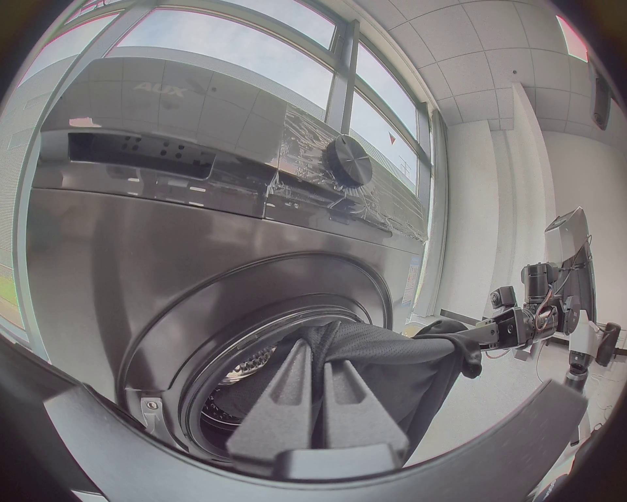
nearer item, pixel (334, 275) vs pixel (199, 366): Pixel (199, 366)
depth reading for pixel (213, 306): 5.1 inches
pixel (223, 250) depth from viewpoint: 4.9 inches
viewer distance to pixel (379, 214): 8.3 inches
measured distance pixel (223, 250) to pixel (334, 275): 5.1 inches
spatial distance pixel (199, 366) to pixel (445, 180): 97.5 inches
